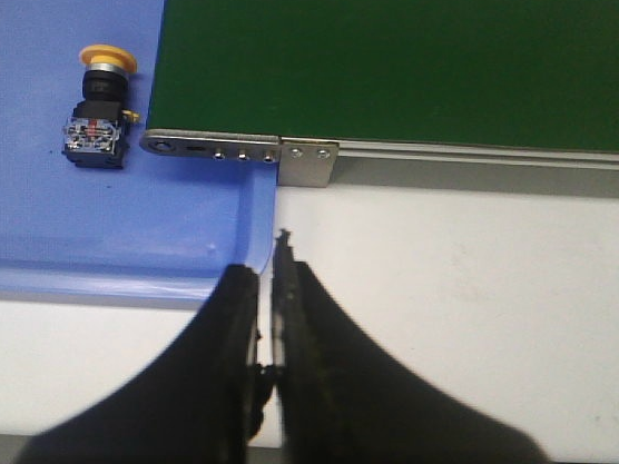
from the fingertips, is the blue tray at pixel [5, 216] under 20 cm away
a. No
b. Yes
a

